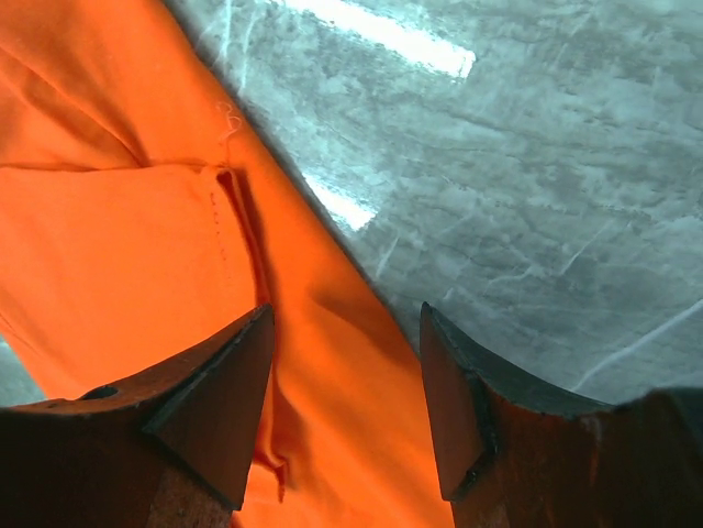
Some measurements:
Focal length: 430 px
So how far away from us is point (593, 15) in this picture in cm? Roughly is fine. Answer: Point (593, 15) sits about 10 cm away.
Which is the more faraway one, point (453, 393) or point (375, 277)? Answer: The farther one is point (375, 277).
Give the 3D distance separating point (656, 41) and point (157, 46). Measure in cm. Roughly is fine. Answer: My estimate is 15 cm.
